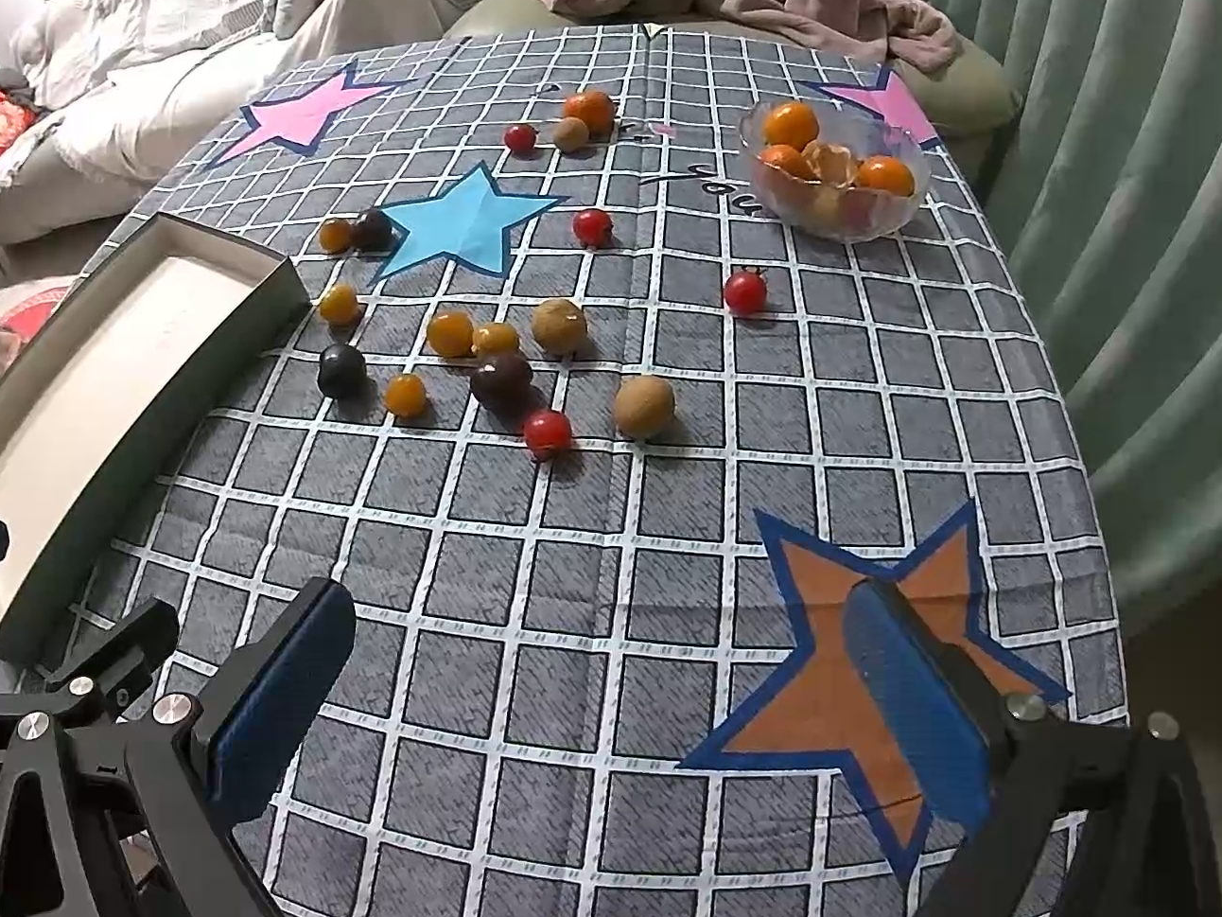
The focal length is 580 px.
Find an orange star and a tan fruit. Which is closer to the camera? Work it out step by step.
Orange star: at (819, 681), depth ≈ 18.5 cm
Tan fruit: at (645, 406), depth ≈ 23.6 cm
Compare the depths: 18.5 < 23.6
Closer to the camera: orange star
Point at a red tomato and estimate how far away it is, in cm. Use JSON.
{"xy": [548, 432], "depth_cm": 23.7}
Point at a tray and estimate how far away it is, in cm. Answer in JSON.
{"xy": [139, 359], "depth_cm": 29.3}
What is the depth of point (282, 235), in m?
0.356
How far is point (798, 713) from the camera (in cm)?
17.9
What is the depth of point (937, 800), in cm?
6.1
